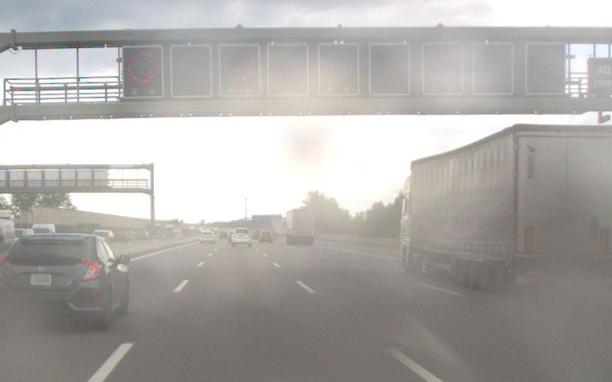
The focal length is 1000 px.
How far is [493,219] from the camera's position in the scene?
26115mm

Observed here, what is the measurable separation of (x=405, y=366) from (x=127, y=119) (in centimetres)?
2735

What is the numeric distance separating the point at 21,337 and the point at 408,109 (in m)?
24.6

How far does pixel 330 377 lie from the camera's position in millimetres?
10510

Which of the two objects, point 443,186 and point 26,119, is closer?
point 443,186

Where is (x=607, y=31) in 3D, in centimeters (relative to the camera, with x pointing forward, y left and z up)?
(3735, -1104, 557)

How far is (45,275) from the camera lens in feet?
41.9

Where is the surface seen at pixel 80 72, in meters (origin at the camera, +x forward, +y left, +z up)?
(36.17, 8.23, 4.14)

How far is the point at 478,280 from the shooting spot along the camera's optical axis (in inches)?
1091

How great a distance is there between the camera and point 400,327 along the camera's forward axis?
16.3 metres

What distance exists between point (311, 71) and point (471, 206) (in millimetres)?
10201

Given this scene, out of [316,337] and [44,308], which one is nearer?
[44,308]

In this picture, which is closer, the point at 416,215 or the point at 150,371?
the point at 150,371

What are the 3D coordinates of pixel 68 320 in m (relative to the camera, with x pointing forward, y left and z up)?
(12.83, 3.11, -1.62)

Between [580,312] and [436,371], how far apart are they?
967cm

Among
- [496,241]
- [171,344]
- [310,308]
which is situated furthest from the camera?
[496,241]

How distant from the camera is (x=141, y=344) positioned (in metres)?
13.3

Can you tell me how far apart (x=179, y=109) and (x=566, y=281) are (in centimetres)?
1740

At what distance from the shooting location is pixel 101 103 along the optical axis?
119 feet

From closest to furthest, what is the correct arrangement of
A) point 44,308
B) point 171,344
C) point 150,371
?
point 150,371, point 44,308, point 171,344

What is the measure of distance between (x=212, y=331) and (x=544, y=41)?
25.7m

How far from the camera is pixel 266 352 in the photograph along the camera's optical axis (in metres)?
12.8

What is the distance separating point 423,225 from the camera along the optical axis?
115ft
